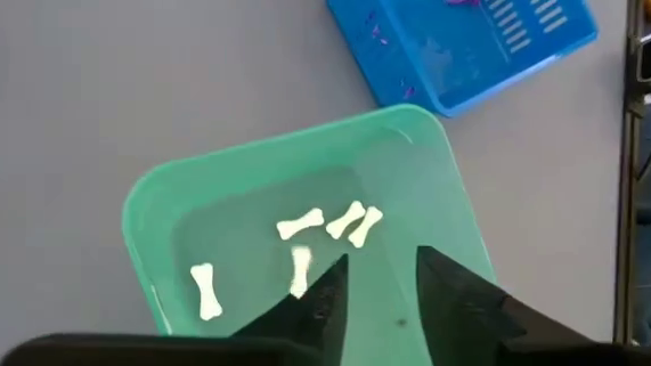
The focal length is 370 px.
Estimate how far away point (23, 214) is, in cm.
15.3
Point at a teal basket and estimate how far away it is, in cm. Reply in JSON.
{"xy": [208, 203], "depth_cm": 18.3}
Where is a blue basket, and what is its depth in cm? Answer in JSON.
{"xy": [441, 53], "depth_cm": 25.7}
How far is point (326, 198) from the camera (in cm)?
20.9
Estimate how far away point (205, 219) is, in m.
0.18
